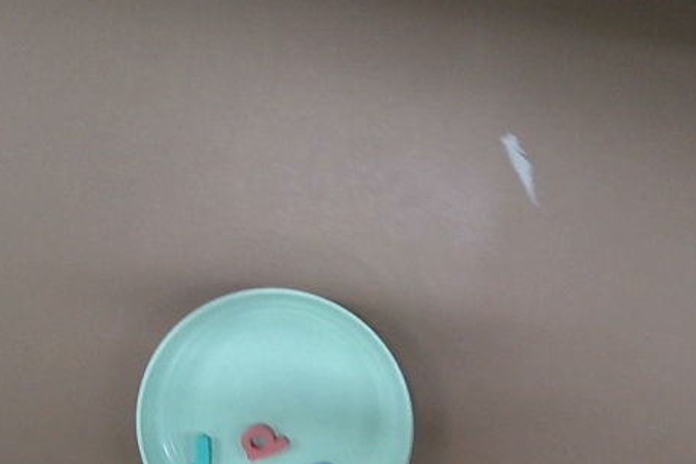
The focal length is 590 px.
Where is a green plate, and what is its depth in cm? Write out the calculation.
Pixel: (284, 360)
Opposite edges: (137, 423), (411, 423)
Size in the image = 411 − 137 = 274 px
Real size ≈ 19.8 cm
Distance from the camera = focal length × real size / size in the image = 590 × 19.8 / 274 = 42.6 cm
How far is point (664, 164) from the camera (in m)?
0.42
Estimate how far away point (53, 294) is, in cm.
44.1
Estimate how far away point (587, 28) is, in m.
0.42
